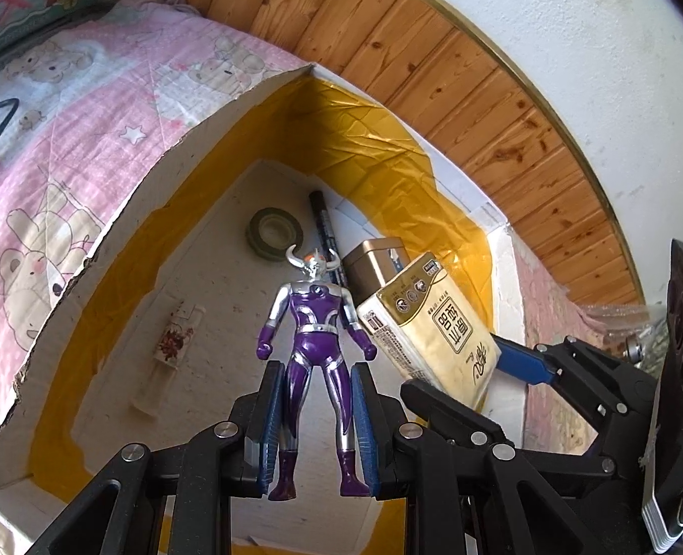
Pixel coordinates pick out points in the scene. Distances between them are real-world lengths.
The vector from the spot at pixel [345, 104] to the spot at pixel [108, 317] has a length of 21.7cm.
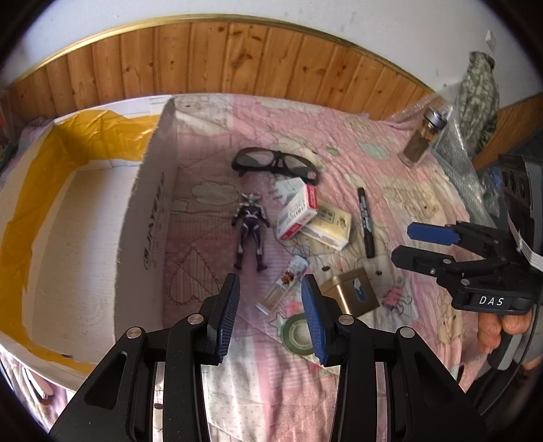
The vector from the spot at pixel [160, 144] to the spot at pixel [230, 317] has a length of 17.5cm.
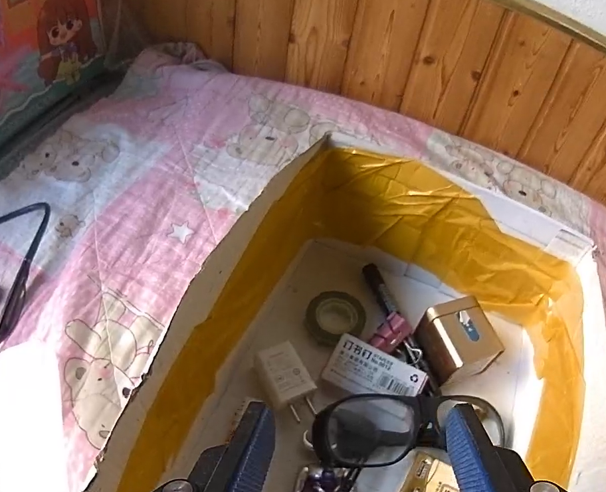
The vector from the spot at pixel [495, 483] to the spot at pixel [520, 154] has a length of 55.4cm.
